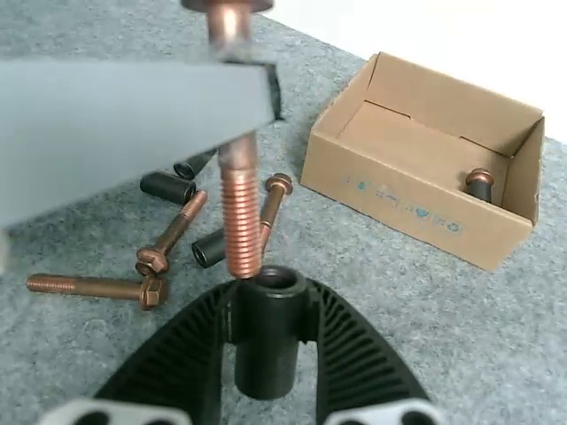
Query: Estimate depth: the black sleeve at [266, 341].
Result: 113mm
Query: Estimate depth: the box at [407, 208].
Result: 277mm
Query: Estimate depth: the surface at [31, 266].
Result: 232mm
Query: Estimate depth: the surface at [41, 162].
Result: 50mm
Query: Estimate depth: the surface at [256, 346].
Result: 114mm
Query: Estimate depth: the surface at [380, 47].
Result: 456mm
